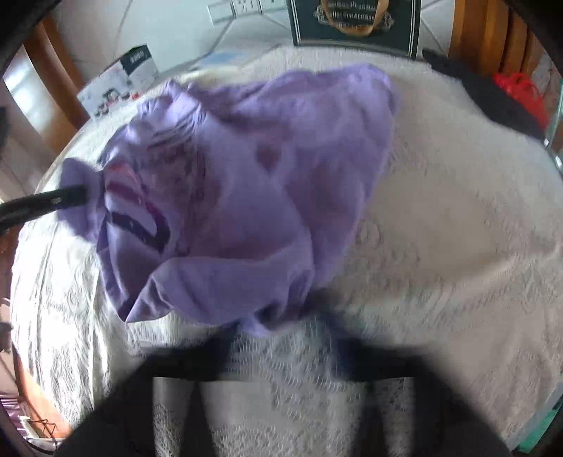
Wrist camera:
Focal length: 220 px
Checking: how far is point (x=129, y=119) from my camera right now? Its depth is about 32.4 centimeters.
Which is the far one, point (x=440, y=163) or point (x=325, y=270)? Point (x=440, y=163) is further.
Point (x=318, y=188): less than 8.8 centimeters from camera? No
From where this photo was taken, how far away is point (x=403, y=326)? Depth: 12.0 centimeters.
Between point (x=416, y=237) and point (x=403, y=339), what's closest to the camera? Point (x=403, y=339), I think.
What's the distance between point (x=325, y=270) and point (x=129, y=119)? It's about 48.2 centimeters.
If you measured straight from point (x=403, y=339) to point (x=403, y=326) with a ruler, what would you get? approx 0.9 centimeters
